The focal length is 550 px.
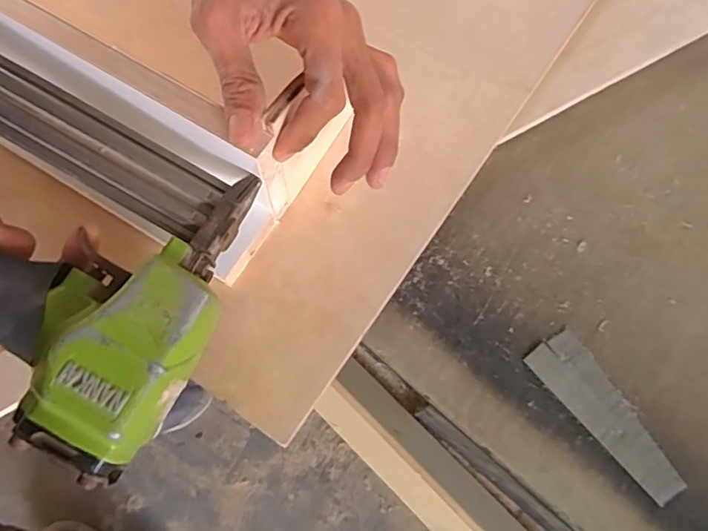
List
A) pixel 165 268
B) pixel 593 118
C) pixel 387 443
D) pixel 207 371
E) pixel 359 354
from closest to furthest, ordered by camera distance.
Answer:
1. pixel 165 268
2. pixel 207 371
3. pixel 593 118
4. pixel 387 443
5. pixel 359 354

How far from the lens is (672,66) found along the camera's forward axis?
458 millimetres

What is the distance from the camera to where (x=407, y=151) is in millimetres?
395

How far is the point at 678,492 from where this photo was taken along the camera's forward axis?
342mm

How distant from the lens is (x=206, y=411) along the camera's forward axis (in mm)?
1125

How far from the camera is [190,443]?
1.104 m

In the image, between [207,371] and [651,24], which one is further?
[651,24]

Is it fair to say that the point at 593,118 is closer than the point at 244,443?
Yes

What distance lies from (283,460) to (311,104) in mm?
949

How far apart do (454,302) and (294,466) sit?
0.820m

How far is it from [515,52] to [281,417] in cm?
32.4

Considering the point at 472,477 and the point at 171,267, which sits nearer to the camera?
the point at 171,267

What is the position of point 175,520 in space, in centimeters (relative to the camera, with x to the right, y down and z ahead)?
(-34.5, 49.4, 105.5)

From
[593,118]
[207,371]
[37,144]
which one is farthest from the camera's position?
[593,118]

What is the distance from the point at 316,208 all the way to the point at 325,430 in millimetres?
813

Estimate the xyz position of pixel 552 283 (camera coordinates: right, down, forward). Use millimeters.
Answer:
(142, 13, 392)

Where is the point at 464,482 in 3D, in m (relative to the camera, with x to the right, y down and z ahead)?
(0.208, 0.409, 1.029)

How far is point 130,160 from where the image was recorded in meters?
0.303

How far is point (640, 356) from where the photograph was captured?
375 mm

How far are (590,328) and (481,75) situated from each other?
0.671 ft

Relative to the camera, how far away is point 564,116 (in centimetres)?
44.1

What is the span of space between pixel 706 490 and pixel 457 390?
0.547 feet

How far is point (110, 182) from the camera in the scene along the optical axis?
300 mm
